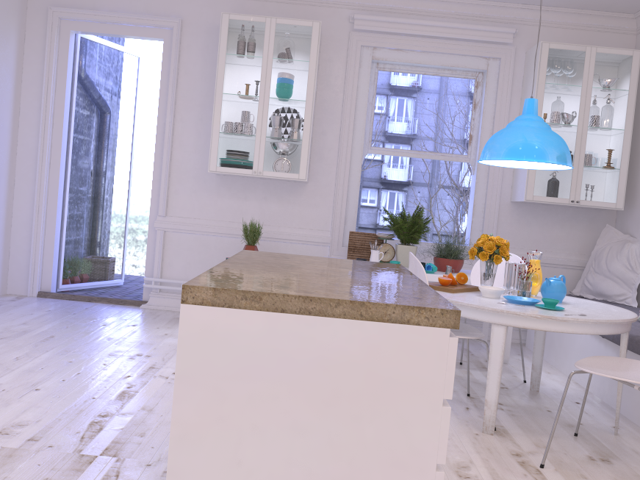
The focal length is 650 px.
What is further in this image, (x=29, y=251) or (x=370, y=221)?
(x=370, y=221)

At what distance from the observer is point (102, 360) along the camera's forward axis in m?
3.93

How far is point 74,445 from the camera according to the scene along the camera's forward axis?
2.64 m

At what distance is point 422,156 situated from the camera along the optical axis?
5.88m

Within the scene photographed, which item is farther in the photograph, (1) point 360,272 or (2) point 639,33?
(2) point 639,33

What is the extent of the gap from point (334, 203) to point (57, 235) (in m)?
2.53

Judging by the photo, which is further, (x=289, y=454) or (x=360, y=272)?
(x=360, y=272)

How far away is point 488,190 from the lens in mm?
5760

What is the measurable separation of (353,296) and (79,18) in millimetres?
5083

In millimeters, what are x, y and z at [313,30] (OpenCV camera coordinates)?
(-54, -1709, 5297)

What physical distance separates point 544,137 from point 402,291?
2389mm

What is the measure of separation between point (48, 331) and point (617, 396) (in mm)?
3636

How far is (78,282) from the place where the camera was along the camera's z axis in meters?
6.29

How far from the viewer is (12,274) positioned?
582 cm

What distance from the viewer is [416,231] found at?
5.21 metres

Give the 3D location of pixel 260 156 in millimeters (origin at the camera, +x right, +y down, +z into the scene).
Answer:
(-490, -684, 5356)

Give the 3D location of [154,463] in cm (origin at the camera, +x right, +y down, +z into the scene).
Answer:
(-64, 87, 253)

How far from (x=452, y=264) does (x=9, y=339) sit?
3189 mm

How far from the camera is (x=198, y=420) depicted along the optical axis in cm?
154

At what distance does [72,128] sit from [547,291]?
14.6 ft

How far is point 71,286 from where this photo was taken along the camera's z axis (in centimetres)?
619

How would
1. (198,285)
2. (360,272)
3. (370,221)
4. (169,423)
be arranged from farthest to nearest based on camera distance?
1. (370,221)
2. (169,423)
3. (360,272)
4. (198,285)

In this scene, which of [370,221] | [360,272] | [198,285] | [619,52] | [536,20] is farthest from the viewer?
[370,221]
